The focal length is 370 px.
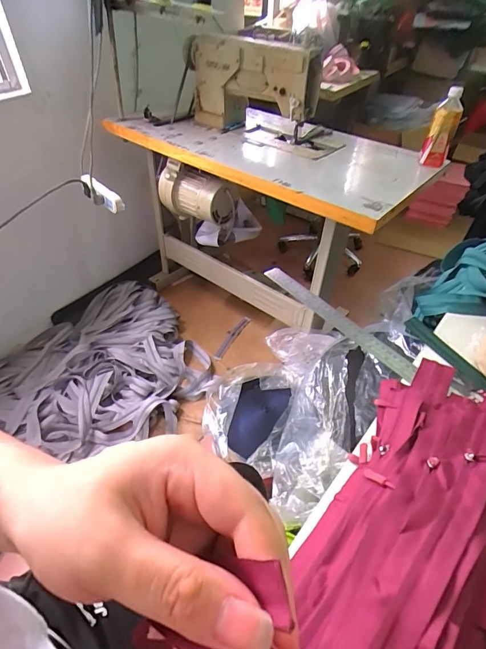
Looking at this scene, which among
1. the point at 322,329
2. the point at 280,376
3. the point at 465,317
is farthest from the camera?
the point at 322,329

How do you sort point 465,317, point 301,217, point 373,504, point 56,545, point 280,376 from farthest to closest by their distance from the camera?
point 301,217 > point 280,376 > point 465,317 > point 373,504 > point 56,545

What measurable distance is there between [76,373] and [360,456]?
3.406 ft

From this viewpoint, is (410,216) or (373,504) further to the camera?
(410,216)

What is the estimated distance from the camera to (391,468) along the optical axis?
1.160ft

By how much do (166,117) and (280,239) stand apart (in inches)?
33.44

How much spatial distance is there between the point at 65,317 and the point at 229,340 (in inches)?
25.66

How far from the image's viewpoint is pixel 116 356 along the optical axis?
125.0cm

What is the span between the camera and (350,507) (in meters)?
0.340

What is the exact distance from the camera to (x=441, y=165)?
1024 millimetres

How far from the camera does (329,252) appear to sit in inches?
42.18

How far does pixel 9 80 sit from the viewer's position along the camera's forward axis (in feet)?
2.969

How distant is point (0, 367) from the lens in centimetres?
117.1

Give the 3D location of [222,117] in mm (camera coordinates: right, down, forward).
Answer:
(-65, -661, 1179)

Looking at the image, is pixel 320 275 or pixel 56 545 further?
pixel 320 275

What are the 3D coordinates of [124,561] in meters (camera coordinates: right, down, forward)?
(-0.044, 0.088, 0.136)

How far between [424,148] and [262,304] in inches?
26.77

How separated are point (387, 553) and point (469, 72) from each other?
2.616 meters

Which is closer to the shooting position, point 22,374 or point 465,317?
point 465,317

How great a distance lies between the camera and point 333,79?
181.6cm

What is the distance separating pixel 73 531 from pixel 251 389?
37.68 inches

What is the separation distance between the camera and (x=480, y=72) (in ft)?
6.701

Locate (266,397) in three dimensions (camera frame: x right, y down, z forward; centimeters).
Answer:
(6.7, 20.9, 104.9)
